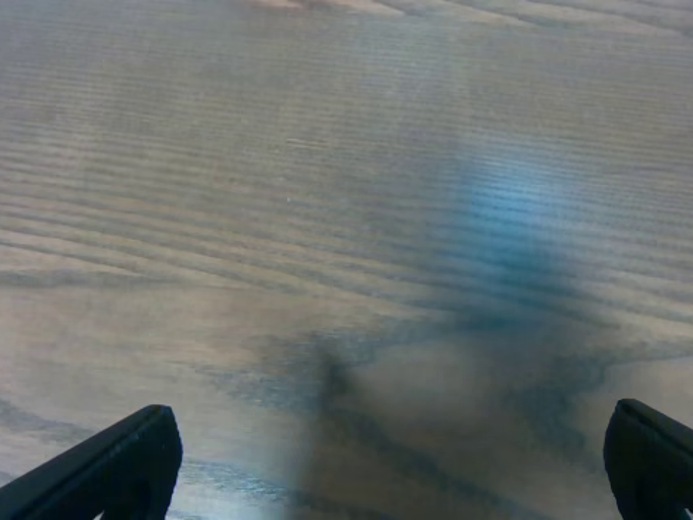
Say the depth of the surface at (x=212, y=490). Roughly 17.0 centimetres
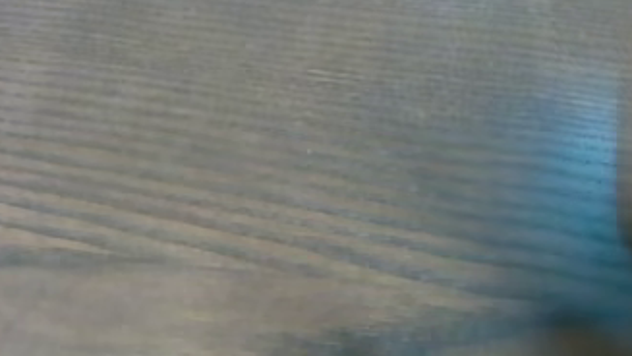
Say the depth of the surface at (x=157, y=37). Roughly 26.1 centimetres
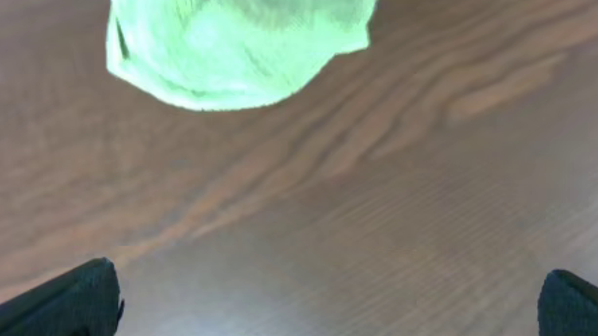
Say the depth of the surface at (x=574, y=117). Roughly 33.6 centimetres
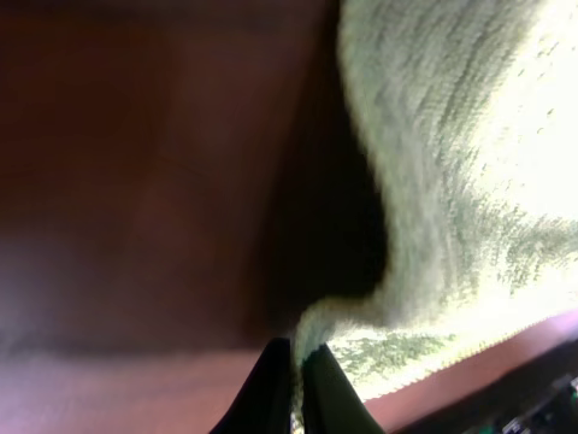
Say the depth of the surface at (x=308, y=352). Roughly 8.7 centimetres
